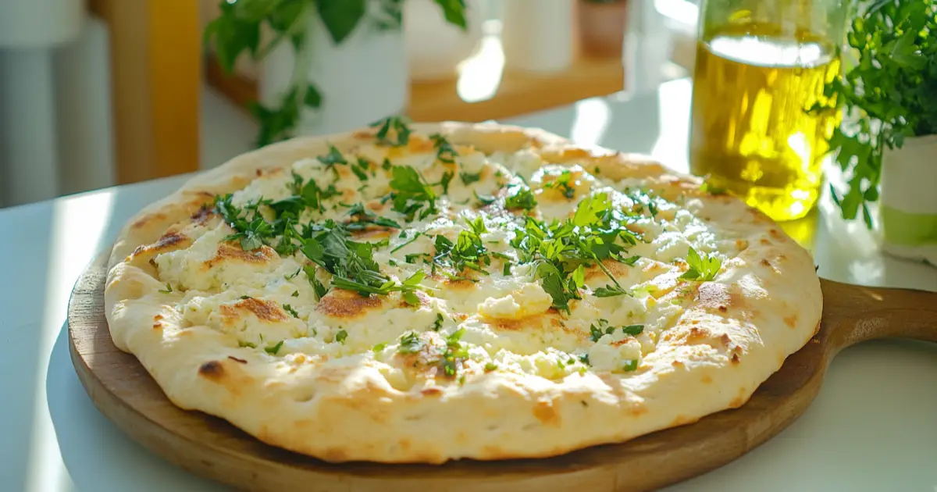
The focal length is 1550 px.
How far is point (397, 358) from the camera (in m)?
0.626
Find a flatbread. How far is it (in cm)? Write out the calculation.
Location: (464, 305)
Edges: (105, 294), (819, 300)
Size in pixels = sqrt((819 - 105)^2 + (300 - 294)^2) = 714 px
Actual size: about 30.7 cm
Depth = focal length * actual size / size in pixels = 1550 * 30.7 / 714 = 66.6 cm
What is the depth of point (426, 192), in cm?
76.3
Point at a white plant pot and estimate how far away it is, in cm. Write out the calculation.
Location: (343, 78)
Edges: (258, 85), (404, 70)
Size in pixels = sqrt((404 - 258)^2 + (85 - 70)^2) = 147 px
Actual size: about 10.6 cm
Depth = focal length * actual size / size in pixels = 1550 * 10.6 / 147 = 111.8 cm
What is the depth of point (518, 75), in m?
1.337
